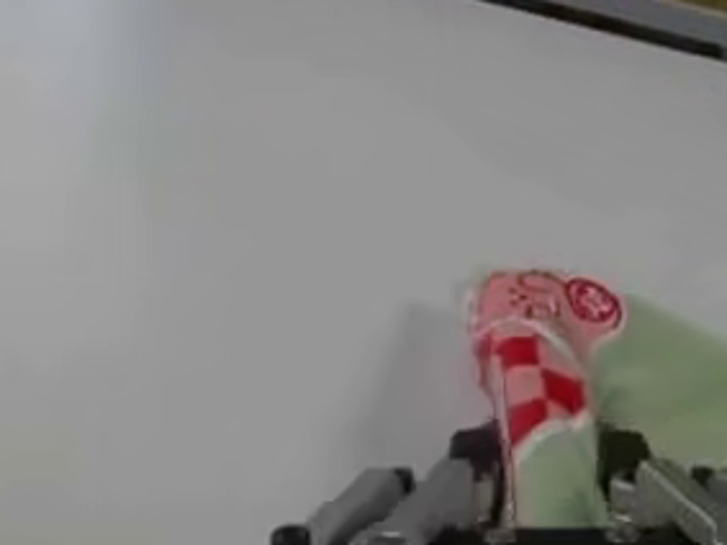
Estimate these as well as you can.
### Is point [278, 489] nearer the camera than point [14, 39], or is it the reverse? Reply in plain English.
Should be point [278, 489].

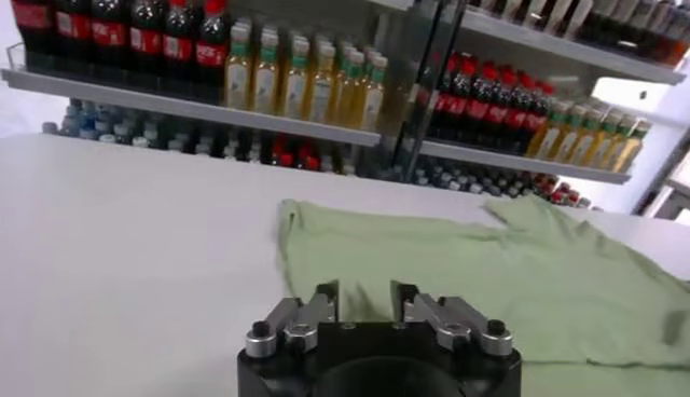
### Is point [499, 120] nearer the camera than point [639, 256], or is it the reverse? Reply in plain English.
Should be point [639, 256].

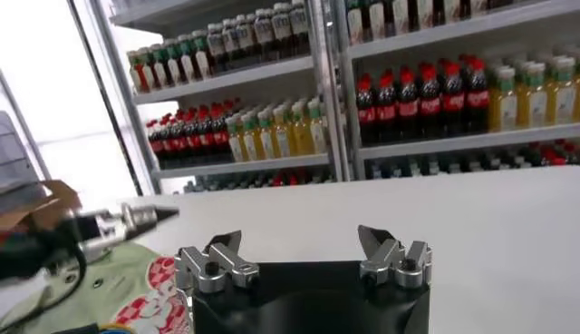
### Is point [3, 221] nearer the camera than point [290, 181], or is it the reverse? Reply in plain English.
Should be point [290, 181].

